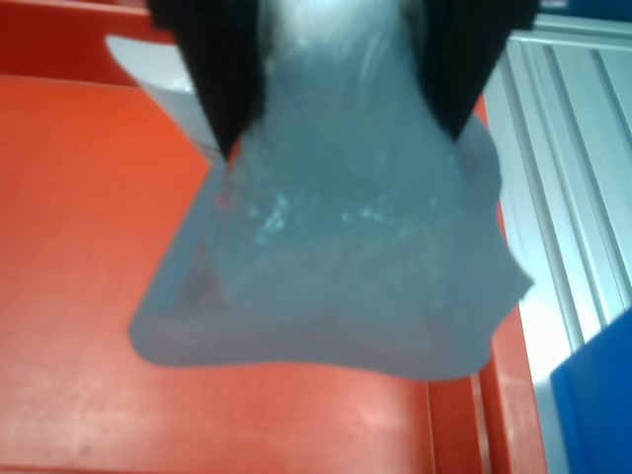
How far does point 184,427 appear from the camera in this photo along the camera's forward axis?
0.296 metres

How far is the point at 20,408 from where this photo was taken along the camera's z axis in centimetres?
29.2

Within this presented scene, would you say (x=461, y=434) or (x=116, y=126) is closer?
(x=461, y=434)

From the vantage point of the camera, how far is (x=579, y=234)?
386 mm

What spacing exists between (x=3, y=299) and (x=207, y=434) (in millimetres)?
130

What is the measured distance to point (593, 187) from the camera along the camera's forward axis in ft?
1.343

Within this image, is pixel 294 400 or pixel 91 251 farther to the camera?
pixel 91 251

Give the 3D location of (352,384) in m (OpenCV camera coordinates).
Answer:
(0.019, 0.081, 0.316)

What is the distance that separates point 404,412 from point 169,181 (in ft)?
0.632

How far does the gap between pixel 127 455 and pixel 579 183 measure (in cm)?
32.5

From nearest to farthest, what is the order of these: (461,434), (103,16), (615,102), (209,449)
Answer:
(461,434) < (209,449) < (103,16) < (615,102)

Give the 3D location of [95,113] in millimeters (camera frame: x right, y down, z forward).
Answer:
(-143, -76, 392)

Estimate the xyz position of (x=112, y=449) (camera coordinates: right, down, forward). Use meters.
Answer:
(-0.096, 0.104, 0.287)

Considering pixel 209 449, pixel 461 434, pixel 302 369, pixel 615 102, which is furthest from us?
pixel 615 102

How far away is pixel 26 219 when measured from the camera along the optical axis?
0.345 meters

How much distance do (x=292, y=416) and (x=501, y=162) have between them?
8.82 inches

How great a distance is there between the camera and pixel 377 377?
320 mm

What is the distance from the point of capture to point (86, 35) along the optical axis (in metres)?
0.374

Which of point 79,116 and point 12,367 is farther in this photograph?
point 79,116

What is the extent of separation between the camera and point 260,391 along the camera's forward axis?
30.9 cm

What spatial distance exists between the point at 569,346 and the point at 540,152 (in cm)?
14.3

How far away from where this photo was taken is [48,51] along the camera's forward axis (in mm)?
384

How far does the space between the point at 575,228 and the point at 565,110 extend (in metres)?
0.107
